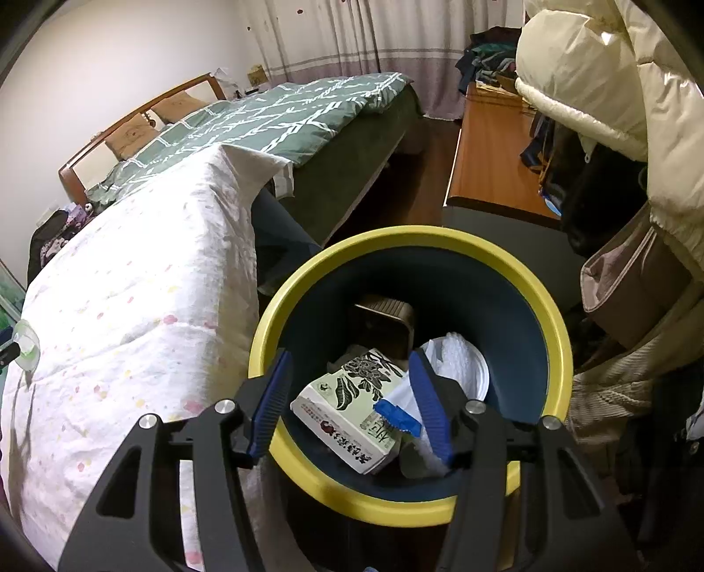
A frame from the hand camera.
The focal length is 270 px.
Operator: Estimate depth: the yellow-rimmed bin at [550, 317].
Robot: 15.8 cm from the camera.
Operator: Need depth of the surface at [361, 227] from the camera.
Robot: 136.3 cm, roughly.
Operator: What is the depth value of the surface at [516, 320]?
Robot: Somewhere near 19.9 cm.
